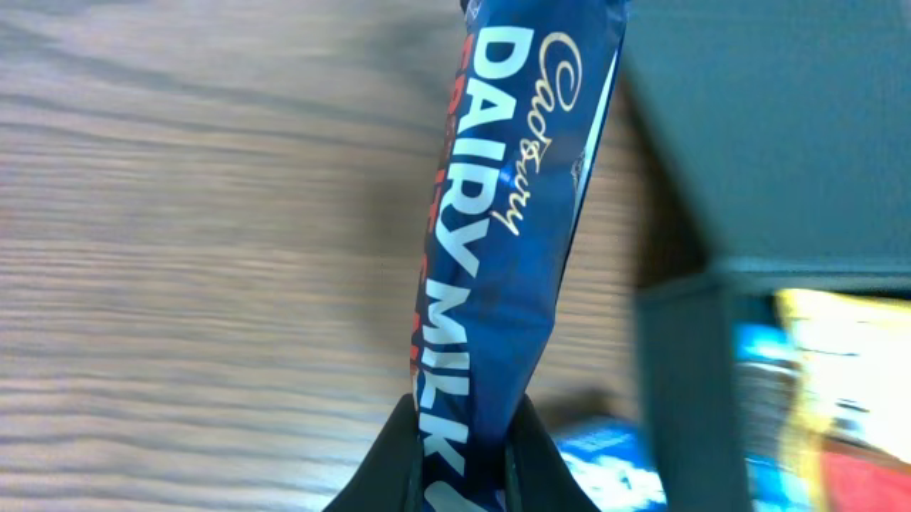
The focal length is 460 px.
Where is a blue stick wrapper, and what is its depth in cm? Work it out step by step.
Position in the image: (535, 76)
Edge pixels: (427, 235), (564, 262)
Apparent span = √((564 - 427)² + (262 - 235)²) = 140 px
Actual span ≈ 2.4 cm
Depth = focal length · actual span / apparent span = 460 · 2.4 / 140 = 7.9 cm
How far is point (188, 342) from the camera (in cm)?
20.9
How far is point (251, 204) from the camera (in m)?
0.225
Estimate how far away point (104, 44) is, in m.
0.235
